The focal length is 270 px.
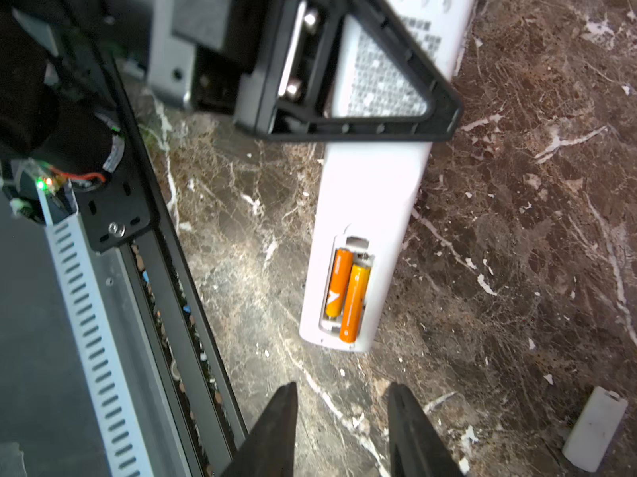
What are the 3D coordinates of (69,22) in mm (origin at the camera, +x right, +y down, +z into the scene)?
(-100, -82, 121)

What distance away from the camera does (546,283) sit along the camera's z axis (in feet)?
0.72

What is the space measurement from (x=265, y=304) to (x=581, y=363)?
27.9 centimetres

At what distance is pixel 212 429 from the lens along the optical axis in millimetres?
249

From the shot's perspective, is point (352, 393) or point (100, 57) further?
point (100, 57)

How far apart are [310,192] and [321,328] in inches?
5.70

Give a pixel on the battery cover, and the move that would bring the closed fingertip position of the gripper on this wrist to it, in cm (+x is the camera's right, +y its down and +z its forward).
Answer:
(595, 429), offset (21.1, 8.7, 9.6)

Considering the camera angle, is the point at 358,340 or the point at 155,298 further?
the point at 155,298

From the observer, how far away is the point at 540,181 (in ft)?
0.77

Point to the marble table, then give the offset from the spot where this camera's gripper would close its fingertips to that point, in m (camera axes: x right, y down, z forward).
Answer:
(540, 207), offset (0.197, -0.080, 0.137)

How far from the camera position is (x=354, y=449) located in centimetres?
22.5

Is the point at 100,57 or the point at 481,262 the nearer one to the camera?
the point at 481,262

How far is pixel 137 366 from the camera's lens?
0.27m

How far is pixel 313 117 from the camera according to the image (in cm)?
10.6

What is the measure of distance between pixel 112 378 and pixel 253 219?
0.20m

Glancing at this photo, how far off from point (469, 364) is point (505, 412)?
1.76 inches

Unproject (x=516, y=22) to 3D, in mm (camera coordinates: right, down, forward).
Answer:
(202, -206, 263)

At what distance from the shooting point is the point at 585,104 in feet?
0.78

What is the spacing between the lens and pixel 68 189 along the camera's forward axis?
0.33m
